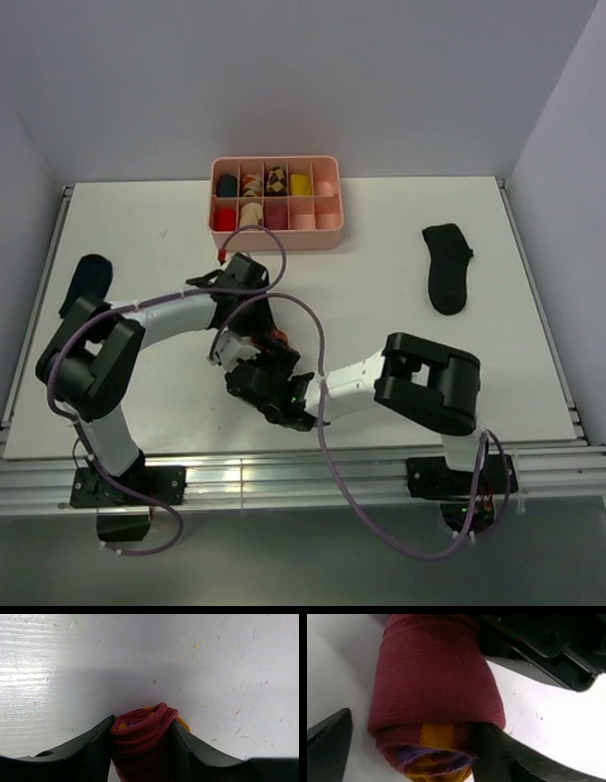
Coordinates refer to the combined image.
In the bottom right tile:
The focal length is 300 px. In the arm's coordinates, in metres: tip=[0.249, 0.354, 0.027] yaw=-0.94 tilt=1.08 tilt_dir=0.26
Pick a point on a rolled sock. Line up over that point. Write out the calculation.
Rolled sock: at (432, 672)
Going straight down, the gripper lands at: (408, 715)
Error right in the image ≈ -0.005 m (as if seen from straight overhead; perspective puts the point's pixel right of the landing spot)
Error up in the image ≈ 0.019 m
Image right, in the arm's axes = (cos(yaw), sin(yaw)) = (cos(-0.94), sin(-0.94)) = (0.590, -0.808)
Image up, in the arm's axes = (-sin(yaw), cos(yaw)) = (0.808, 0.590)
Move = error right · image right + error up · image up = -0.005 · (0.590, -0.808) + 0.019 · (0.808, 0.590) = (0.012, 0.015) m
Goal = tip + move = (0.249, 0.354) + (0.012, 0.015) = (0.261, 0.369) m
Length of the move = √(0.012² + 0.015²) = 0.019 m
Already lined up (within 0.02 m)? 0.019 < 0.02, so yes
